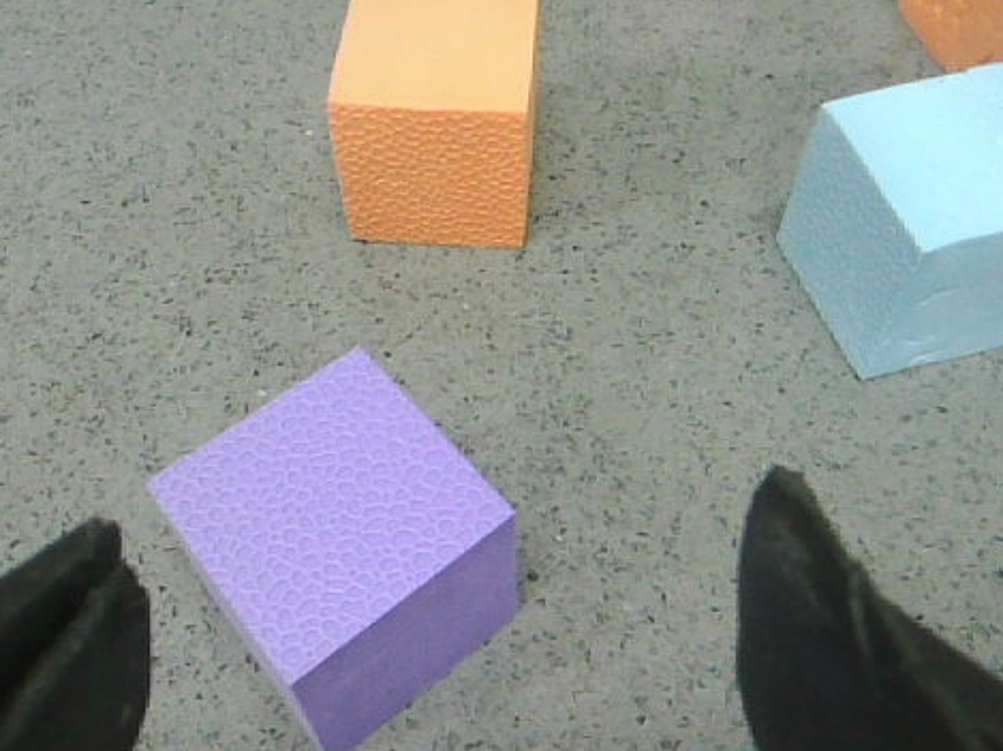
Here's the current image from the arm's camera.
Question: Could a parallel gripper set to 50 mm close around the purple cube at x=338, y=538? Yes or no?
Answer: no

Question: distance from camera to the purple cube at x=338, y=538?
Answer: Estimated at 226 mm.

